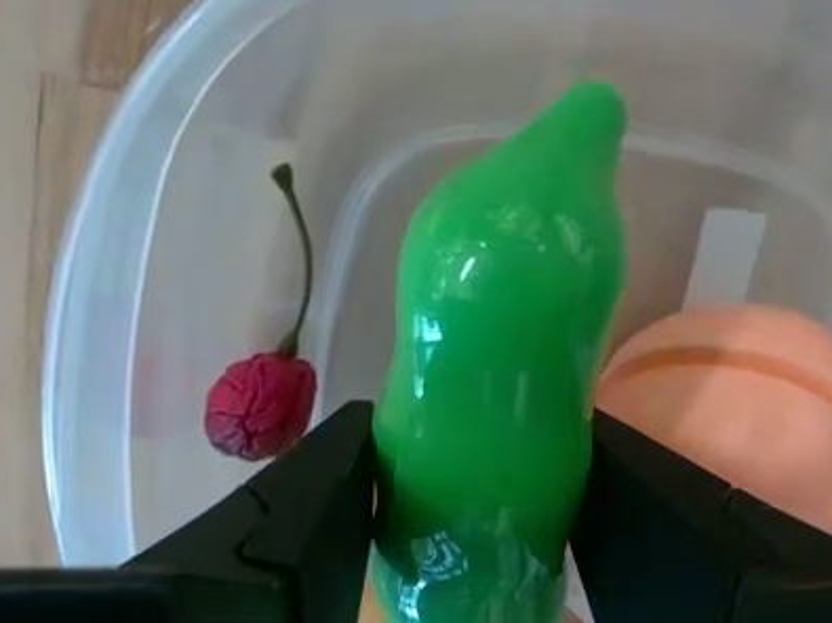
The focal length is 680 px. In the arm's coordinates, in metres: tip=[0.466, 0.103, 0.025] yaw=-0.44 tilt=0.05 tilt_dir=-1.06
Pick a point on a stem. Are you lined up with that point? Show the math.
Stem: pixel (304, 272)
Going straight down, the gripper lands at: (479, 437)
Offset right in the picture ≈ -0.030 m
Offset up in the picture ≈ 0.019 m
Picture right, in the arm's axes = (cos(yaw), sin(yaw)) = (cos(-0.44), sin(-0.44)) = (0.905, -0.426)
Picture up, in the arm's axes = (-sin(yaw), cos(yaw)) = (0.426, 0.905)
Move = offset right × picture right + offset up × picture up = -0.030 × (0.905, -0.426) + 0.019 × (0.426, 0.905) = (-0.019, 0.030) m
Target = tip + move = (0.466, 0.103) + (-0.019, 0.030) = (0.447, 0.133) m
Distance to move = √((-0.019)² + 0.030²) = 0.036 m
Lined up (within 0.02 m)? 0.036 ≥ 0.02, so no
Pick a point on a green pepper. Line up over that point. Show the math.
Green pepper: pixel (506, 333)
Going straight down, the gripper lands at: (479, 437)
Offset right in the picture ≈ -0.001 m
Offset up in the picture ≈ 0.028 m
Picture right, in the arm's axes = (cos(yaw), sin(yaw)) = (cos(-0.44), sin(-0.44)) = (0.905, -0.426)
Picture up, in the arm's axes = (-sin(yaw), cos(yaw)) = (0.426, 0.905)
Move = offset right × picture right + offset up × picture up = -0.001 × (0.905, -0.426) + 0.028 × (0.426, 0.905) = (0.011, 0.026) m
Target = tip + move = (0.466, 0.103) + (0.011, 0.026) = (0.477, 0.129) m
Distance to move = √(0.011² + 0.026²) = 0.028 m
Lined up already (within 0.02 m)? 0.028 ≥ 0.02, so no
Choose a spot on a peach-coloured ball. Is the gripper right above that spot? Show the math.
Peach-coloured ball: pixel (767, 428)
Going straight down, the gripper lands at: (479, 437)
Offset right in the picture ≈ 0.040 m
Offset up in the picture ≈ 0.006 m
Picture right, in the arm's axes = (cos(yaw), sin(yaw)) = (cos(-0.44), sin(-0.44)) = (0.905, -0.426)
Picture up, in the arm's axes = (-sin(yaw), cos(yaw)) = (0.426, 0.905)
Move = offset right × picture right + offset up × picture up = 0.040 × (0.905, -0.426) + 0.006 × (0.426, 0.905) = (0.039, -0.012) m
Target = tip + move = (0.466, 0.103) + (0.039, -0.012) = (0.505, 0.091) m
Distance to move = √(0.039² + (-0.012)²) = 0.041 m
Lined up (within 0.02 m)? 0.041 ≥ 0.02, so no
